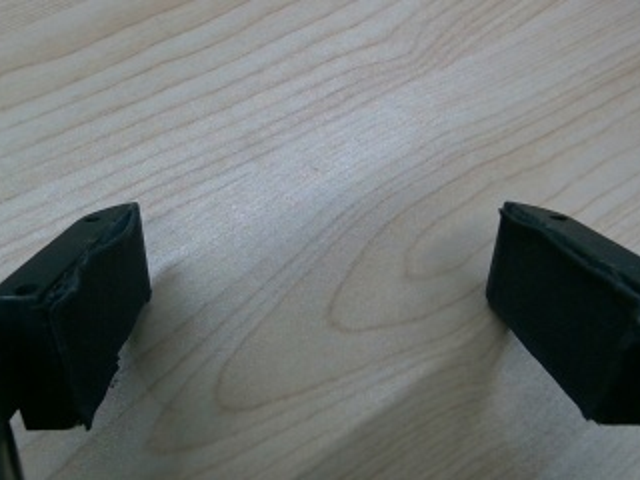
(1) Depth estimate for the spot at <125, 169>, please. Give it in mm. Digits only.
Solution: 112
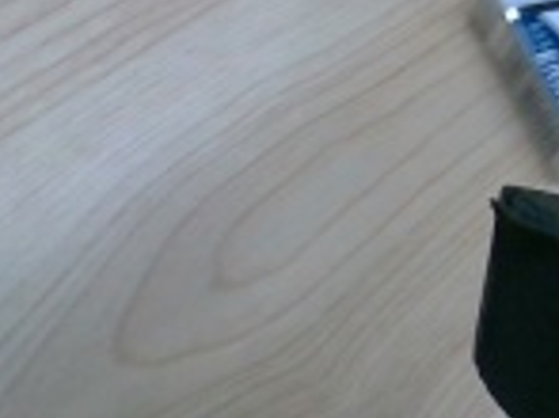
(2) Depth estimate for the spot at <70, 264>, please. Give it in mm. Digits only.
Solution: 141
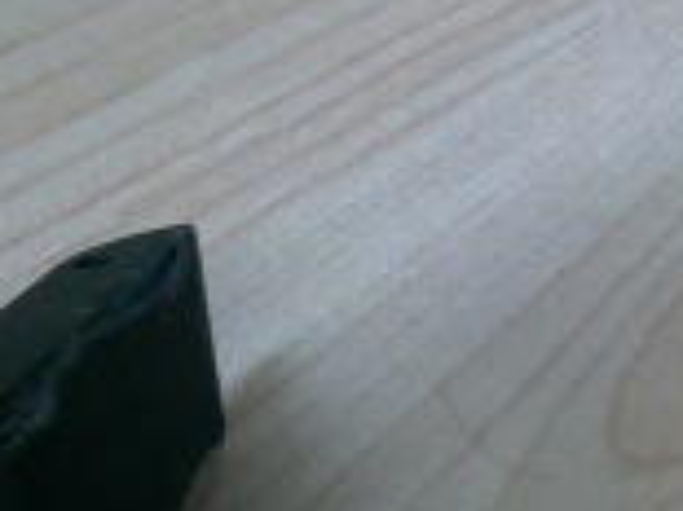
(3) Depth estimate for the spot at <209, 6>, please. Give it in mm. Digits only.
Solution: 131
